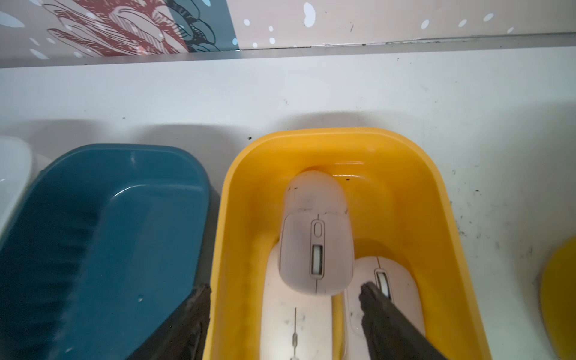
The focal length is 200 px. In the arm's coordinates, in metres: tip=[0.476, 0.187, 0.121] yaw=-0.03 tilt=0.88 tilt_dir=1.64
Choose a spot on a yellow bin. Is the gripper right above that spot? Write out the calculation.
Yellow bin: at (337, 133)
Where the gripper would land: (295, 285)
Offset right in the image: about 0.037 m
Offset up in the image: about 0.108 m
Image right, in the arm's axes = (cos(yaw), sin(yaw)) = (cos(-0.03), sin(-0.03)) = (1.000, -0.030)
Image up, in the arm's axes = (-sin(yaw), cos(yaw)) = (0.030, 1.000)
Move = offset right * image right + offset up * image up = 0.037 * (1.000, -0.030) + 0.108 * (0.030, 1.000) = (0.040, 0.107) m
Goal = tip + move = (0.476, 0.187) + (0.040, 0.107) = (0.516, 0.294) m
Length of the move = sqrt(0.040^2 + 0.107^2) = 0.114 m
Lined up (within 0.02 m)? 0.114 >= 0.02, so no
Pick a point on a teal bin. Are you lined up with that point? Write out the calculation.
Teal bin: at (124, 148)
Where the gripper would land: (295, 285)
Offset right in the image: about -0.151 m
Offset up in the image: about 0.102 m
Image right, in the arm's axes = (cos(yaw), sin(yaw)) = (cos(-0.03), sin(-0.03)) = (1.000, -0.030)
Image up, in the arm's axes = (-sin(yaw), cos(yaw)) = (0.030, 1.000)
Move = offset right * image right + offset up * image up = -0.151 * (1.000, -0.030) + 0.102 * (0.030, 1.000) = (-0.148, 0.107) m
Goal = tip + move = (0.476, 0.187) + (-0.148, 0.107) = (0.328, 0.294) m
Length of the move = sqrt((-0.148)^2 + 0.107^2) = 0.183 m
Lined up (within 0.02 m)? 0.183 >= 0.02, so no
